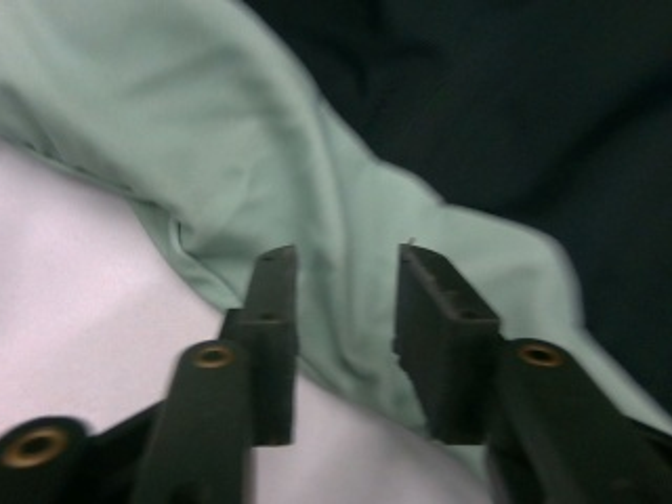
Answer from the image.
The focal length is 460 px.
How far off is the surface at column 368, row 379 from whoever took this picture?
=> 4.7 inches
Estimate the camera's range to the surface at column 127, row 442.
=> 2.4 inches
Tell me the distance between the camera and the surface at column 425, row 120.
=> 6.9 inches
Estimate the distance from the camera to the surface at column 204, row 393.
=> 2.5 inches
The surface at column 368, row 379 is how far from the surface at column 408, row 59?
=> 5.0 inches
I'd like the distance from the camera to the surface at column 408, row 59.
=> 7.2 inches
